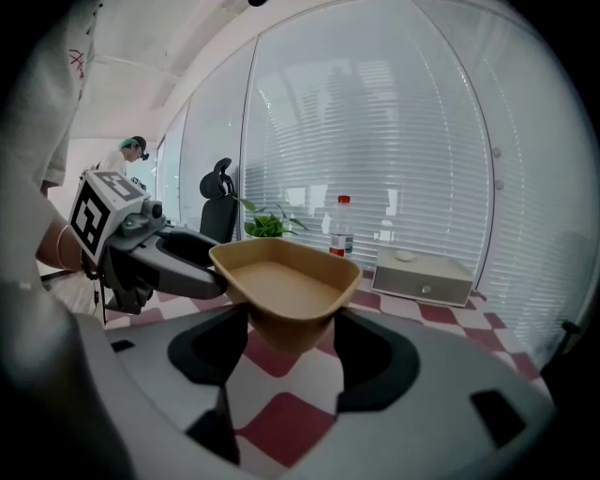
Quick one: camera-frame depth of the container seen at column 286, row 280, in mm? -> 144
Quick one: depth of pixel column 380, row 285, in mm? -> 295
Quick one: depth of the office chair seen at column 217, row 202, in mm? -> 631
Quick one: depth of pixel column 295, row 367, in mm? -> 135
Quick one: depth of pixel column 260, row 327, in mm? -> 89
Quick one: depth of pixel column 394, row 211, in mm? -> 398
